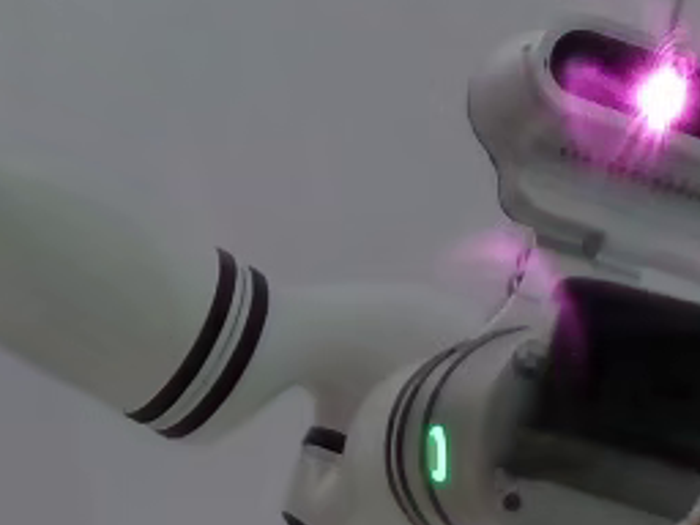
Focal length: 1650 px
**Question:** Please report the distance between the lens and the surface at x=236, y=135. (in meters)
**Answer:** About 0.74 meters

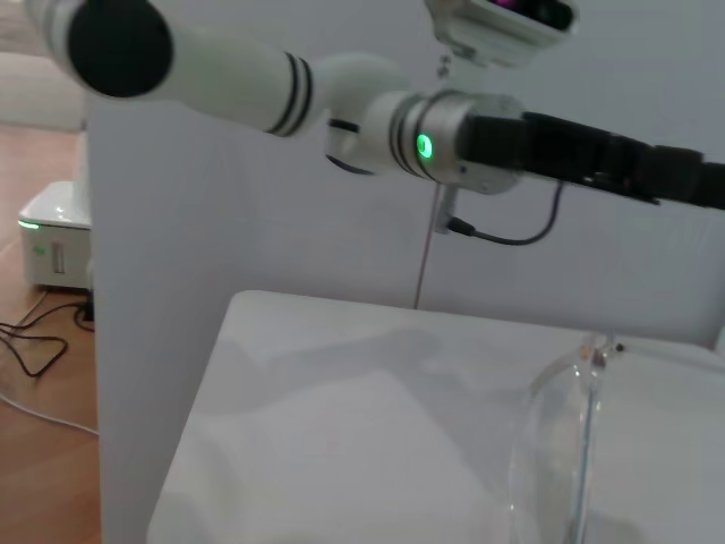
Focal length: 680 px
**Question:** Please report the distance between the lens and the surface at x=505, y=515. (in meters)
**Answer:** About 0.53 meters

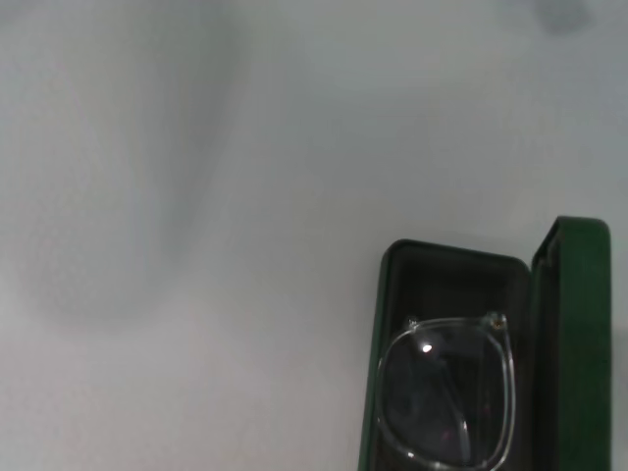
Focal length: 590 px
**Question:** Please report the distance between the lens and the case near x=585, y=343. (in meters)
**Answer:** About 0.20 meters

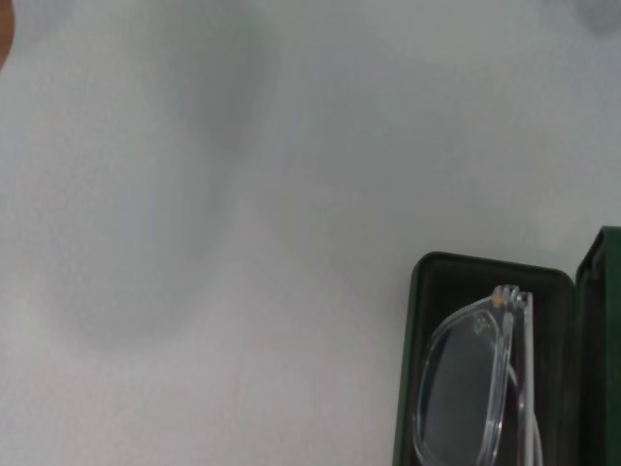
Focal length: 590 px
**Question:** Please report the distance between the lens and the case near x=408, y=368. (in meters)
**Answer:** About 0.24 meters

